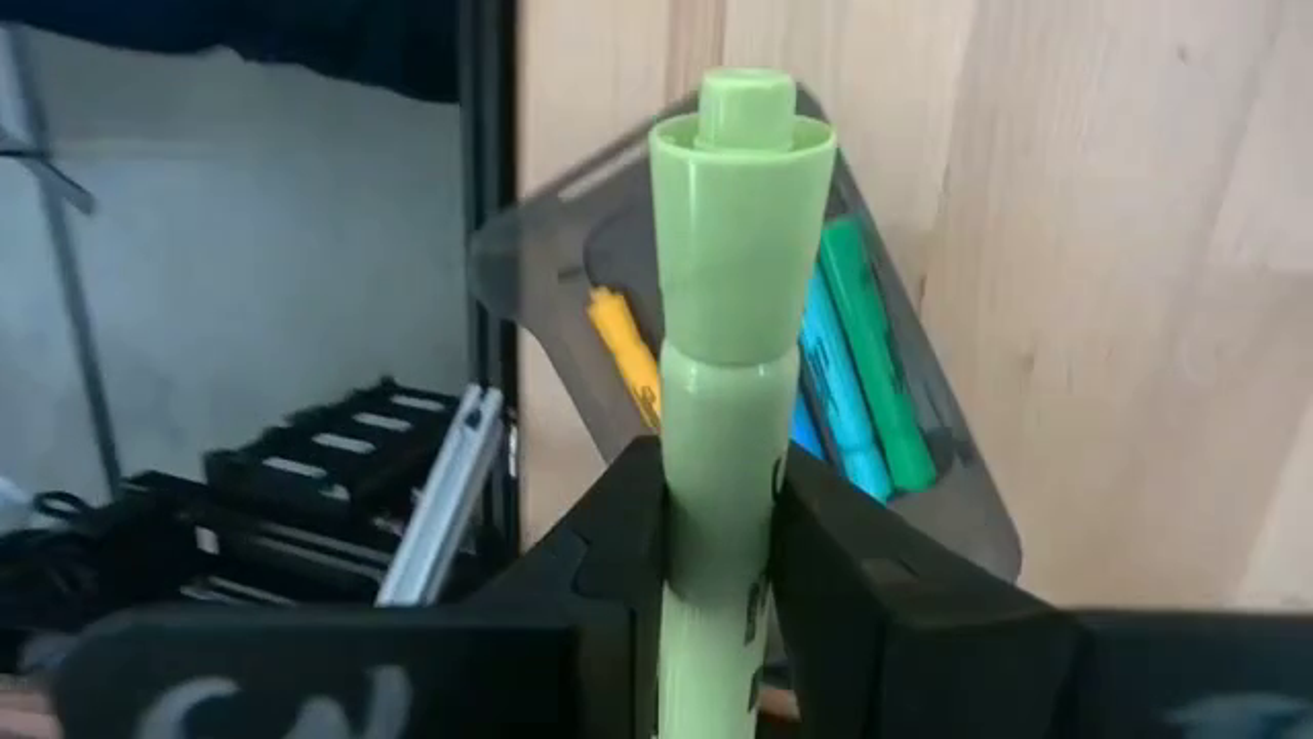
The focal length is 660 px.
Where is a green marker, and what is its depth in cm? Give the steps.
Position in the image: (850, 276)
Endpoints: (833, 221), (915, 488)
Apparent span = sqrt((915 - 833)^2 + (488 - 221)^2) = 279 px
Real span: about 12.1 cm
Distance from the camera = focal length * real span / apparent span = 660 * 12.1 / 279 = 28.6 cm
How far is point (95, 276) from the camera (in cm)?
148.8
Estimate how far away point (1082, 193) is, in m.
0.26
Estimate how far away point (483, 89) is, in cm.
31.4
